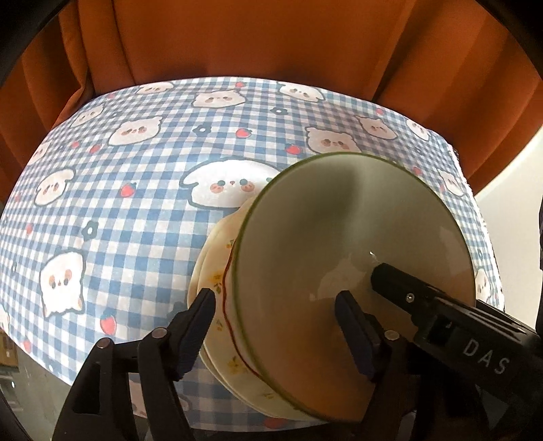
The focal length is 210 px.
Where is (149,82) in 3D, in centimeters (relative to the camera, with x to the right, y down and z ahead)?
(-30.7, -38.1, 34.1)

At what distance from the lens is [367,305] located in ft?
0.398

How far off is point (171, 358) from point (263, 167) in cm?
23.5

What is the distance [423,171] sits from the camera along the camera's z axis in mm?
338

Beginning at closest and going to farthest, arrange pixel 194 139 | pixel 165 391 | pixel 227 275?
pixel 165 391 → pixel 227 275 → pixel 194 139

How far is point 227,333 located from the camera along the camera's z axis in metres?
0.130

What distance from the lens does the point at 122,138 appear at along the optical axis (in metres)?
0.249

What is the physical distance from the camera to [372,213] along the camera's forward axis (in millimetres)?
116

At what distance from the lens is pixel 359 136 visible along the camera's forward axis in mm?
338

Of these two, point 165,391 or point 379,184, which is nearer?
point 165,391

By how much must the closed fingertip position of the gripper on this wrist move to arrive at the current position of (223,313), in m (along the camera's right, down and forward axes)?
(-0.034, 0.019, 0.004)

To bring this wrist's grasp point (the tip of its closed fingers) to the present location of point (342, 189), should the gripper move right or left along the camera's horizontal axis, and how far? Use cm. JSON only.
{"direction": "right", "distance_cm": 3.7}

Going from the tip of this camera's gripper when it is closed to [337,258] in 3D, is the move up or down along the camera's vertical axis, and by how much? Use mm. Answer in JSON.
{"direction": "up", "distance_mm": 21}

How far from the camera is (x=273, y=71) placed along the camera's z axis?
366 millimetres

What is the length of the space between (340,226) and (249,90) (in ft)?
1.271

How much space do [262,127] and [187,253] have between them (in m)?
0.226

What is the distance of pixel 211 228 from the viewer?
0.209 metres

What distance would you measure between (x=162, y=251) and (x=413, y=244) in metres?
0.215

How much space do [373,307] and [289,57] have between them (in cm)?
48.7

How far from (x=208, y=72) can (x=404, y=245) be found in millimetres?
509

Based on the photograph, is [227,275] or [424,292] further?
[227,275]

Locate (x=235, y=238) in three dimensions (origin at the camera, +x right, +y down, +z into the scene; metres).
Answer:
(-0.030, 0.001, 0.162)

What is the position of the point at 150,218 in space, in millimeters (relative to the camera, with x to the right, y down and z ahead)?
(-136, -20, 202)

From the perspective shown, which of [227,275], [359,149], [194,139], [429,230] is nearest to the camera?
[429,230]

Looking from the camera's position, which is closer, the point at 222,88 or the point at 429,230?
the point at 429,230

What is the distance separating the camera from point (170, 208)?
211 mm

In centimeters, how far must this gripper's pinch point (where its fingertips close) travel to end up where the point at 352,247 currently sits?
5.8
